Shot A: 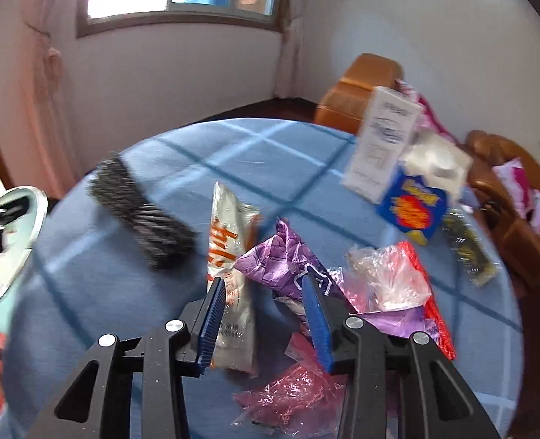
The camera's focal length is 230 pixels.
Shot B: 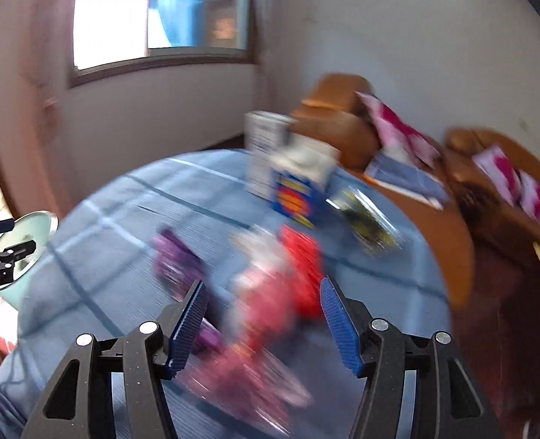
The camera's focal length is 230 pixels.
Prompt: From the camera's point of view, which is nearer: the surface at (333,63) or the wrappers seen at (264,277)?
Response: Closer: the wrappers seen at (264,277)

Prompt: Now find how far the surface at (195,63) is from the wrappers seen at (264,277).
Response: Roughly 185.7 cm.

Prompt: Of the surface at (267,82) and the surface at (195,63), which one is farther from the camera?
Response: The surface at (267,82) is deeper.

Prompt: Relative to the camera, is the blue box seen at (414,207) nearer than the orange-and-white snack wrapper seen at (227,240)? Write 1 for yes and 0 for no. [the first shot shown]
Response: 0

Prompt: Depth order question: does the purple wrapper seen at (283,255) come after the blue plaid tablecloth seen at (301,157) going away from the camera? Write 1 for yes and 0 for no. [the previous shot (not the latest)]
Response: 0

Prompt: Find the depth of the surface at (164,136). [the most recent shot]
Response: Depth: 150.5 cm.

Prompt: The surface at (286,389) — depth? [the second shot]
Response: About 14.7 cm.

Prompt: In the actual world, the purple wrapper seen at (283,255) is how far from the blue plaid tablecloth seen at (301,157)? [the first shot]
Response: Around 21.1 cm, point to point.

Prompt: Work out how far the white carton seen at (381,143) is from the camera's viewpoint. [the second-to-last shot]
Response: It's 22.0 cm away.

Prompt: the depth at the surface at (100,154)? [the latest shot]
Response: Close to 108.5 cm.

